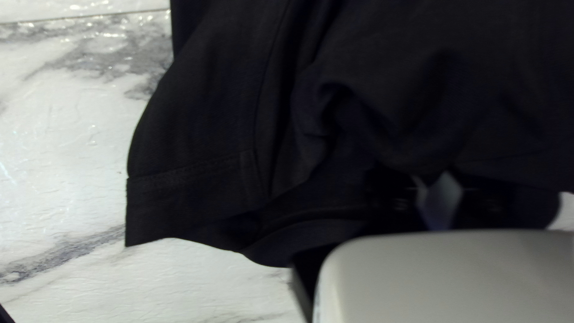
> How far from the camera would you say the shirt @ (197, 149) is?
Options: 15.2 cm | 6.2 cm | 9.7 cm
15.2 cm
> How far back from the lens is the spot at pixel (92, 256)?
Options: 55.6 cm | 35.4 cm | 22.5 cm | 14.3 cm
22.5 cm
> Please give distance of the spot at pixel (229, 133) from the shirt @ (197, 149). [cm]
1.7 cm
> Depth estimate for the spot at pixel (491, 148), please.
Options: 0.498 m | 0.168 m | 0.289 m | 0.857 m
0.168 m
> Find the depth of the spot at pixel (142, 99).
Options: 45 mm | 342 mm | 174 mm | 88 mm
174 mm
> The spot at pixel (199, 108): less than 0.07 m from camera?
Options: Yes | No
No
